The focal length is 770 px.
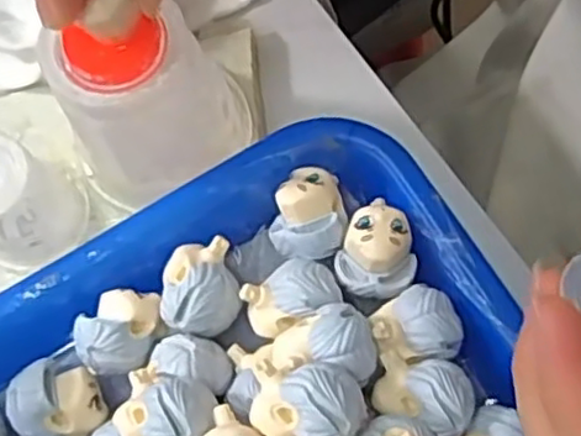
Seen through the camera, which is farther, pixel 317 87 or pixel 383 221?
pixel 317 87

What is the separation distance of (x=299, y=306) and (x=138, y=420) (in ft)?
0.177

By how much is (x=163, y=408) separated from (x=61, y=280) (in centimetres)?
5.8

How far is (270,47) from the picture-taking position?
0.287 m

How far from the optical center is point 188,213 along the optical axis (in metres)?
0.239

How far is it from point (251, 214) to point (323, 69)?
0.067 metres

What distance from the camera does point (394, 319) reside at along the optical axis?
221mm

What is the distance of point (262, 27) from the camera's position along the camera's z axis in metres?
0.290

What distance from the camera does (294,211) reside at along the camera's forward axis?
232 mm

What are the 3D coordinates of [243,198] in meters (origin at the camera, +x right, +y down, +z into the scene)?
(-0.014, -0.006, 0.243)

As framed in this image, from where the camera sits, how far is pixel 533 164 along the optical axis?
347mm

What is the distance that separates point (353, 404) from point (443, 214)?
0.229 feet

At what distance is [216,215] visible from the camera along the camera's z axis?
243 millimetres

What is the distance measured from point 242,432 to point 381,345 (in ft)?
0.160

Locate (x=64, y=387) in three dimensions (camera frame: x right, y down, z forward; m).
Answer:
(-0.064, 0.049, 0.225)

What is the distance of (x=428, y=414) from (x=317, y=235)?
6.2 cm

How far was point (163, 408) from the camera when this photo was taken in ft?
0.650

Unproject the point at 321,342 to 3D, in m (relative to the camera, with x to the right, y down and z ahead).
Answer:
(0.009, 0.034, 0.207)

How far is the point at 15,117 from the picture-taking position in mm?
274
